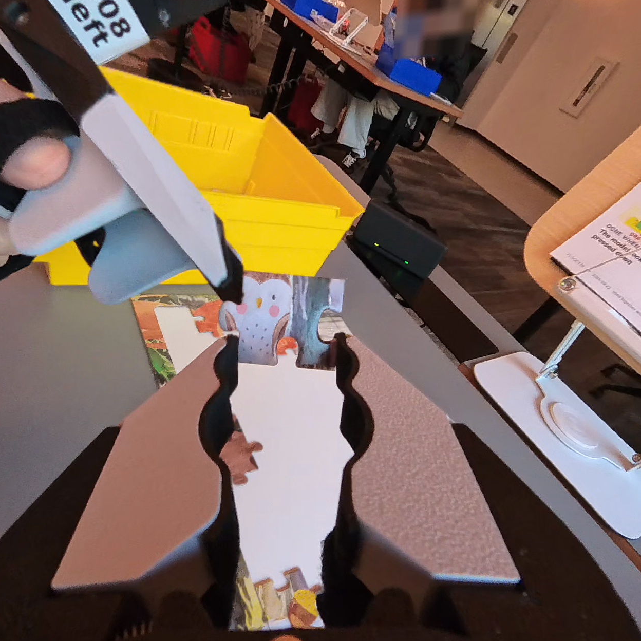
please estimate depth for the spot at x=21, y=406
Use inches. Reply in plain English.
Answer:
9.3 in from the camera.
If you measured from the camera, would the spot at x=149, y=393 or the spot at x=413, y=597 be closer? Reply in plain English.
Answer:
The nearer one is the spot at x=413, y=597.
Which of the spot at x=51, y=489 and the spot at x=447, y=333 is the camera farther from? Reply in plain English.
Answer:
That's the spot at x=447, y=333.
